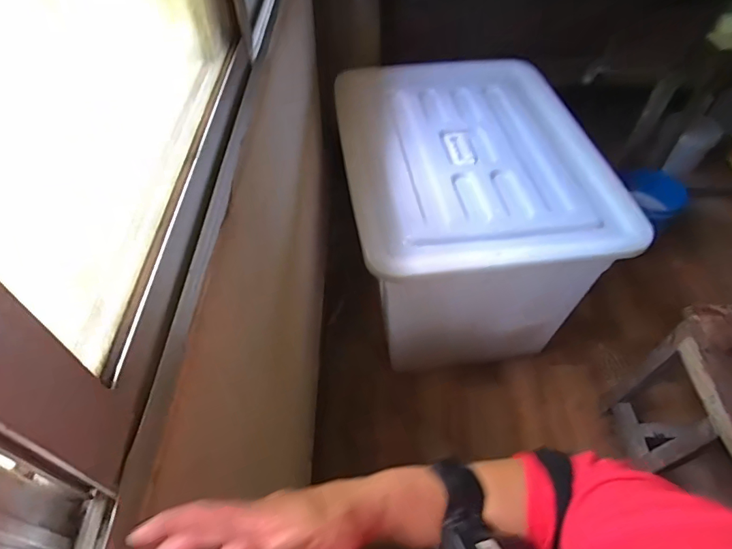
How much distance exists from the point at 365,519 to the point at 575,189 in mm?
1004

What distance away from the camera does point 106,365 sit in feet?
1.11

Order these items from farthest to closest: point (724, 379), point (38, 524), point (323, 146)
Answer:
point (323, 146) → point (724, 379) → point (38, 524)

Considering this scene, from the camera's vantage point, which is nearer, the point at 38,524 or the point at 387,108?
the point at 38,524

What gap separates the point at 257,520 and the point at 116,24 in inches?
20.14

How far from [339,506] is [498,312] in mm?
1026

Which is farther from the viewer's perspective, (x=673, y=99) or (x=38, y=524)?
(x=673, y=99)

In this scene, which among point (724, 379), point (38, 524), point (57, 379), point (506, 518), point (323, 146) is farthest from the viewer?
point (323, 146)

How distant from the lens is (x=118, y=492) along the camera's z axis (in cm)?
32.8

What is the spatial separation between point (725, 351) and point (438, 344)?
66.5cm

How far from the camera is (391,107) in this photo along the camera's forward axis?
50.75 inches

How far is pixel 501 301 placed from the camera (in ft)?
4.04

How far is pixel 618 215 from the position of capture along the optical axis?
102.0 centimetres

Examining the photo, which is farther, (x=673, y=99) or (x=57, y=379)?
(x=673, y=99)

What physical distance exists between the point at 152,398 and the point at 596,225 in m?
0.96

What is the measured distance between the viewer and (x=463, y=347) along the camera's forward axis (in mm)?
1327

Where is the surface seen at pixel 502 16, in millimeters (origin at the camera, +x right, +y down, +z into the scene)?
(410, -772, 1367)

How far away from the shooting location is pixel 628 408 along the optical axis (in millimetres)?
1246

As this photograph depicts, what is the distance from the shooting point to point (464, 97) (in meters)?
1.29

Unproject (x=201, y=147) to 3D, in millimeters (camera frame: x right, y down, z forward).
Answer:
(-177, -138, 508)

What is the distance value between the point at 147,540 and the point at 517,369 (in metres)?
1.24

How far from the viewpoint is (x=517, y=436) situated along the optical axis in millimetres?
1328

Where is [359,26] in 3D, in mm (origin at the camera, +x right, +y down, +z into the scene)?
(-18, -719, 1341)
